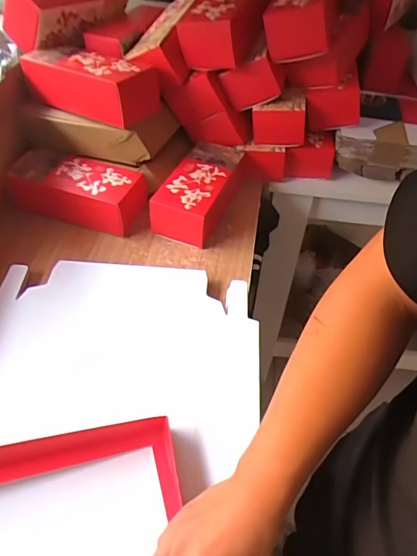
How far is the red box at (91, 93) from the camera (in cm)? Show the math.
Opposite edges: (20, 63), (161, 105)
Actual size ≈ 23.0 cm
Apparent size = √((161 − 20)² + (105 − 63)²) = 147 px
Focal length ≈ 420 px
Depth = focal length × actual size ÷ apparent size = 420 × 23.0 ÷ 147 = 65.7 cm
